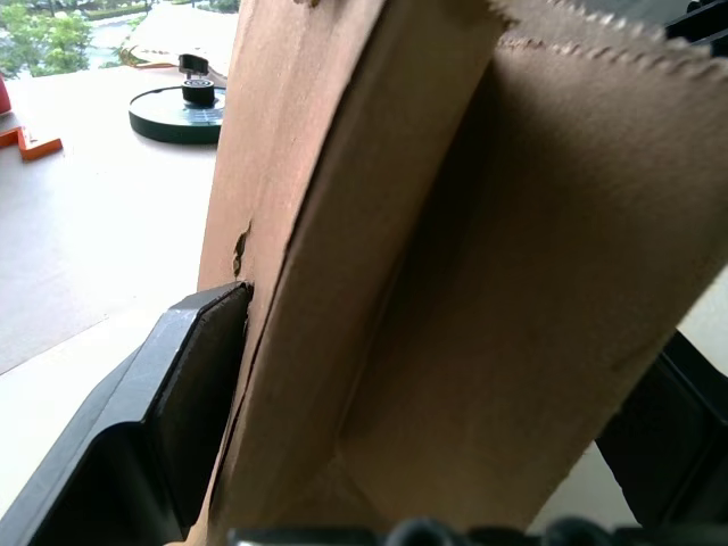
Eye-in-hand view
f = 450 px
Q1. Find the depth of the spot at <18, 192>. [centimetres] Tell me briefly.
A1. From the lens, the spot at <18, 192> is about 30.0 cm away.

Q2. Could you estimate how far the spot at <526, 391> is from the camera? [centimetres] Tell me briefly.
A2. Looking through the camera, the spot at <526, 391> is about 6.5 cm away.

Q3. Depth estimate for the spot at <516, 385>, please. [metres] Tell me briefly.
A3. From the lens, the spot at <516, 385> is about 0.065 m away.

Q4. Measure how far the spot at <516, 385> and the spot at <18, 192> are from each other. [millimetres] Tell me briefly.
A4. The 3D distance between the spot at <516, 385> and the spot at <18, 192> comes to 357 mm.

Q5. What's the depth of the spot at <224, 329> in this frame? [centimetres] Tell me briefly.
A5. The camera is separated from the spot at <224, 329> by 7.8 cm.

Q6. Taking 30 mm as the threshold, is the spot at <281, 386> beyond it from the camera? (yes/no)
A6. yes

